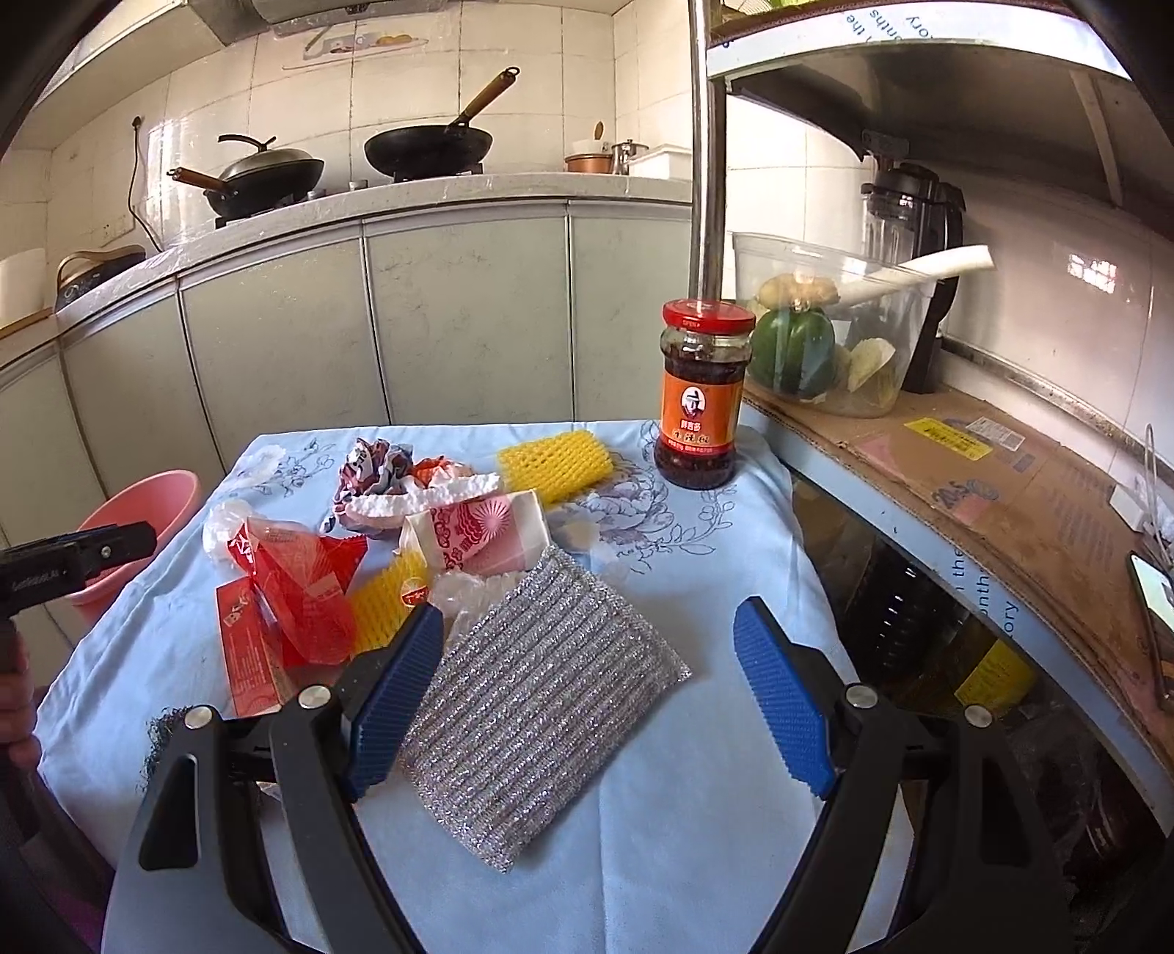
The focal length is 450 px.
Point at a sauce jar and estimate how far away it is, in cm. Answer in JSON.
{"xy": [706, 336], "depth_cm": 27.9}
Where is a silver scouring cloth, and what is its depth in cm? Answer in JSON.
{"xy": [527, 707], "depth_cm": 16.9}
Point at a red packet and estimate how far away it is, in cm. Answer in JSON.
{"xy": [258, 684], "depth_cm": 14.4}
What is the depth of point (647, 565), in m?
0.278
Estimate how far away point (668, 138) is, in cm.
95.2
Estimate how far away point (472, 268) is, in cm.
76.2
